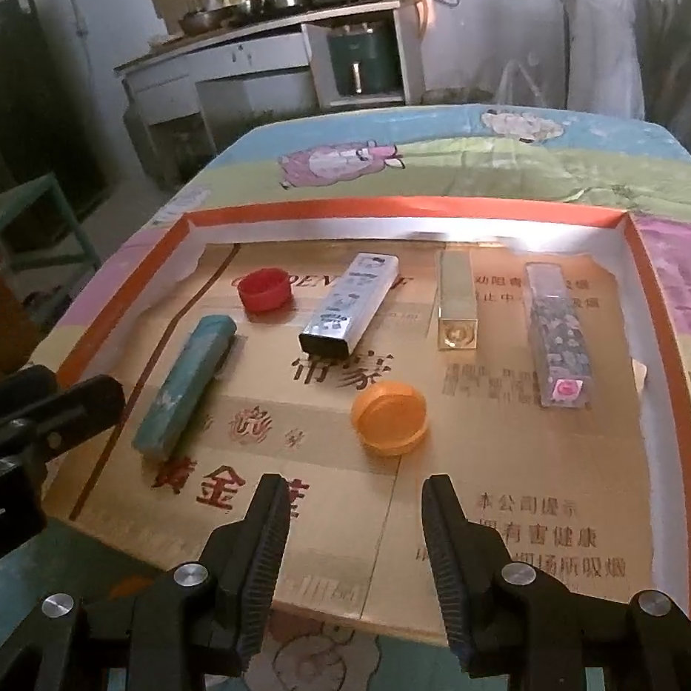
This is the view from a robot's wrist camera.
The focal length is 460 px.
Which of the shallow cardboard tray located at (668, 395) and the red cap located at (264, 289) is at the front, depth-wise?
shallow cardboard tray
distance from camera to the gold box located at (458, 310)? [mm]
202
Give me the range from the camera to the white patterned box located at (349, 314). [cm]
22
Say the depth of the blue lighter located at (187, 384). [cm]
21
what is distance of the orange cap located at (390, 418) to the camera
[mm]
179
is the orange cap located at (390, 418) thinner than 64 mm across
yes
